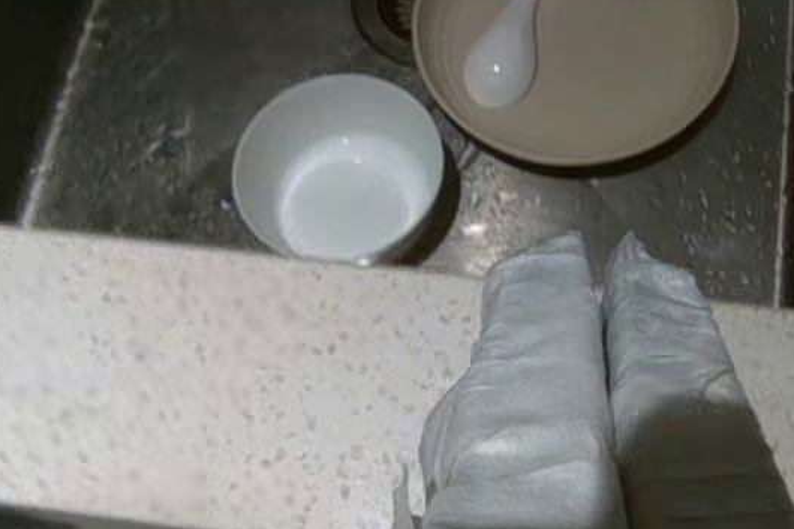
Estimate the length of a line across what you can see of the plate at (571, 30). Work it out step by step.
Actual size ≈ 20.8 cm
Endpoints: (414, 30), (737, 30)
Size in pixels = 737 − 414 = 323 px
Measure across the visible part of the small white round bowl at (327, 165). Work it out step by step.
Actual size ≈ 12.7 cm
Endpoints: (235, 154), (440, 180)
Size in pixels = √((440 − 235)² + (180 − 154)²) = 207 px
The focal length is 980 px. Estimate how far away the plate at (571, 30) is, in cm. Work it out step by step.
Distance = focal length × actual size / size in pixels = 980 × 20.8 / 323 = 63.1 cm
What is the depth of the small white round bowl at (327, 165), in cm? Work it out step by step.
Distance = focal length × actual size / size in pixels = 980 × 12.7 / 207 = 60.1 cm
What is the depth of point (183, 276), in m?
0.364
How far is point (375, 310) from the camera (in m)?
0.356
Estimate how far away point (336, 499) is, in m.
0.335
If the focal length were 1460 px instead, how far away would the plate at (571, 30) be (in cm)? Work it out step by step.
Distance = focal length × actual size / size in pixels = 1460 × 20.8 / 323 = 94.0 cm
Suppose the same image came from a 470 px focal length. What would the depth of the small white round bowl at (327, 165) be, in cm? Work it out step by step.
Distance = focal length × actual size / size in pixels = 470 × 12.7 / 207 = 28.8 cm
